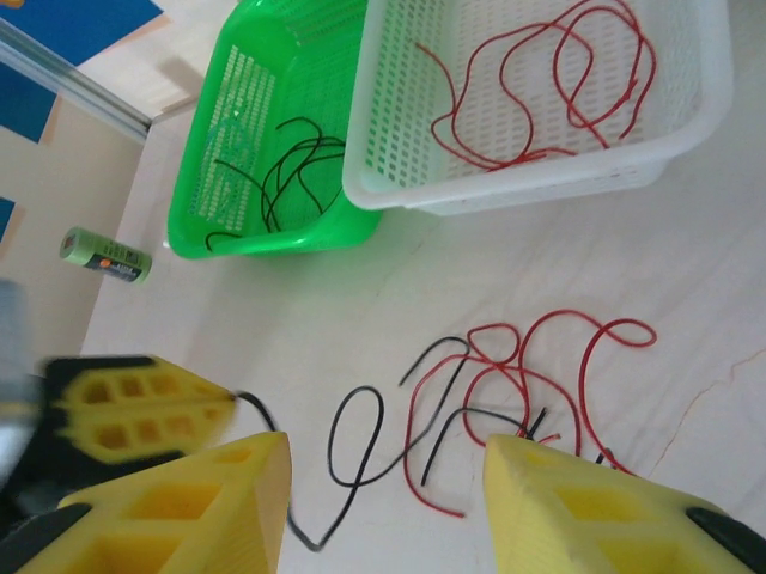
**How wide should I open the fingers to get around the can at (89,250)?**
1.8 in

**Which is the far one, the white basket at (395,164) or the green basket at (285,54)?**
the green basket

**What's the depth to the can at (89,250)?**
25.0 in

